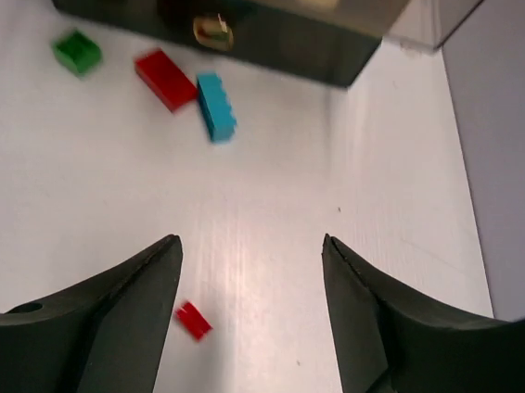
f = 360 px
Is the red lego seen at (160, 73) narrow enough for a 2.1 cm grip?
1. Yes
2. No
2

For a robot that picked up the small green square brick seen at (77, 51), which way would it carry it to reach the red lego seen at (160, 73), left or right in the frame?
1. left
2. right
2

